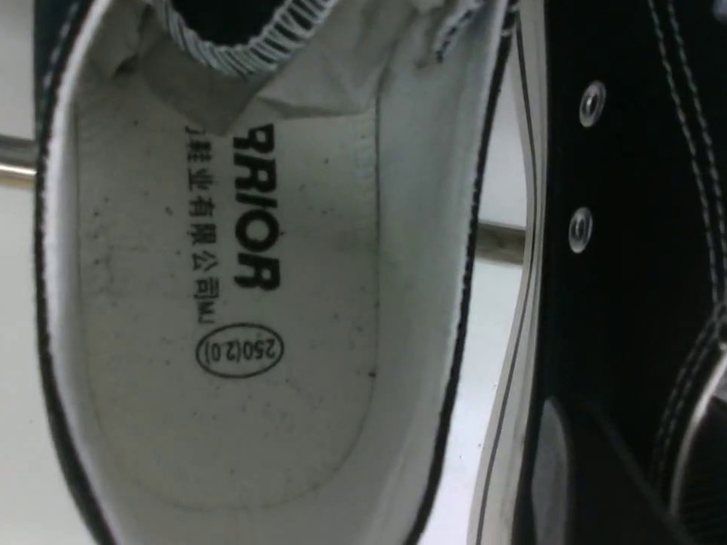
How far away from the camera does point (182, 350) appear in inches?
5.09

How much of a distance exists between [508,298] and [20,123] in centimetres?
17.7

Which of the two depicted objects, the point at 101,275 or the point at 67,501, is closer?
the point at 101,275

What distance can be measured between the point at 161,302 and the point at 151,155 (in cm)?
2.8

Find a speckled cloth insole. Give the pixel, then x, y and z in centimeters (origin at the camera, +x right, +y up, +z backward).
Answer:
[224, 303], at (-2.7, -0.6, -13.2)

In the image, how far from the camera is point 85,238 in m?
0.126

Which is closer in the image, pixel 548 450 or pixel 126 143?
pixel 548 450

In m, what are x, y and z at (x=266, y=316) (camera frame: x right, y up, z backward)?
(-0.019, -0.009, -0.134)

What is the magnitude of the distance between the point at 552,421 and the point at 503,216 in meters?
0.158

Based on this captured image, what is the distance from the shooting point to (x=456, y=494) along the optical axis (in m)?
0.245

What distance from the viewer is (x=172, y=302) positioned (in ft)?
0.426

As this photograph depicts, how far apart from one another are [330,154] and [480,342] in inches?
5.30

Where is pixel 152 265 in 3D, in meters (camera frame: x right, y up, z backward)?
(-0.040, 0.001, -0.129)

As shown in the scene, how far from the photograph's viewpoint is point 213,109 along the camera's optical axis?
0.131 meters

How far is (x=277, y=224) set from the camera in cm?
13.5

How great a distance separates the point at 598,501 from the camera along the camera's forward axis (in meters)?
0.085

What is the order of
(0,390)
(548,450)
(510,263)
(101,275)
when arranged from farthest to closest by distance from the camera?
1. (510,263)
2. (0,390)
3. (101,275)
4. (548,450)

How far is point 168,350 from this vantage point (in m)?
0.129
